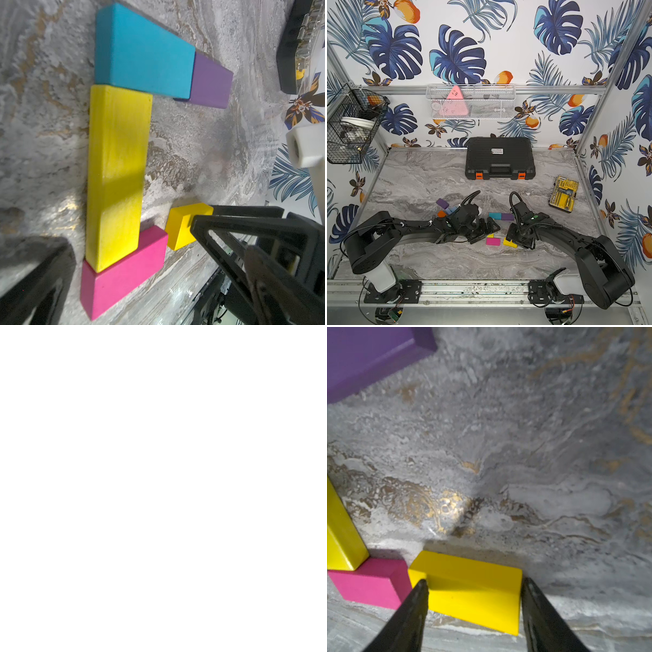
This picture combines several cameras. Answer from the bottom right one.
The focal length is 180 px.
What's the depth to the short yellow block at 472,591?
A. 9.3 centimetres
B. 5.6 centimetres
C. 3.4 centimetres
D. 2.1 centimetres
A

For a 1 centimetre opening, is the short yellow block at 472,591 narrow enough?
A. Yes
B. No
B

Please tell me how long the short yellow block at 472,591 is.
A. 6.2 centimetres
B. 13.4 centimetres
A

